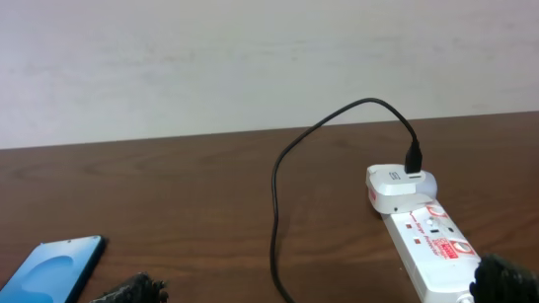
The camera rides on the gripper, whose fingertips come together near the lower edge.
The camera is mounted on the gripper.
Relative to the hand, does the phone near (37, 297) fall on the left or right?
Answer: left
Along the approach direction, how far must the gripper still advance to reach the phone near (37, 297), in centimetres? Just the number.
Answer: 14.4
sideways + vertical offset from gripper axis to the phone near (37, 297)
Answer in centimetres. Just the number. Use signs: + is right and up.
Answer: -24.4, -15.0
